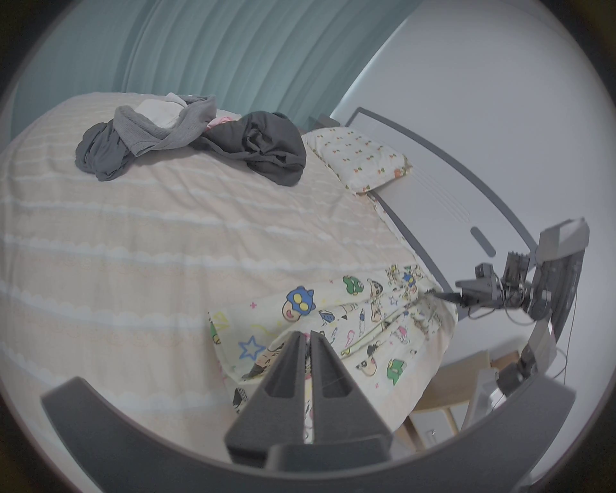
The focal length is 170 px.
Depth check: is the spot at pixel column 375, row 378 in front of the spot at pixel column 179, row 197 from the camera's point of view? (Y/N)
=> Y.
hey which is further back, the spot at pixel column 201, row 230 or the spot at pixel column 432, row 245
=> The spot at pixel column 432, row 245.
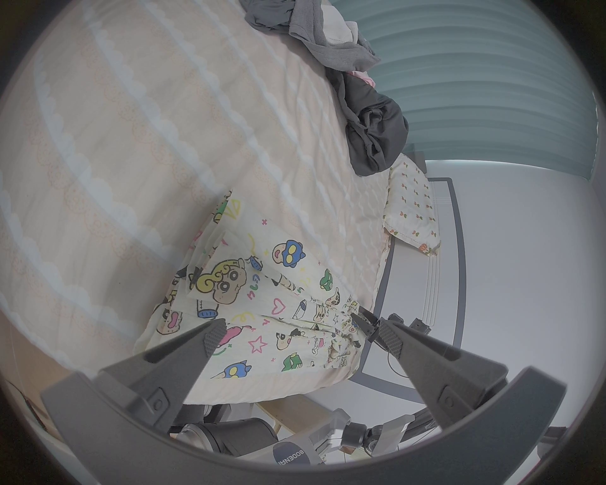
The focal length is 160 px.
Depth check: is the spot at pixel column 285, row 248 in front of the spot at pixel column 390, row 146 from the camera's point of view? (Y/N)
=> Y.
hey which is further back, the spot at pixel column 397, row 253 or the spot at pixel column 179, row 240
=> The spot at pixel column 397, row 253.
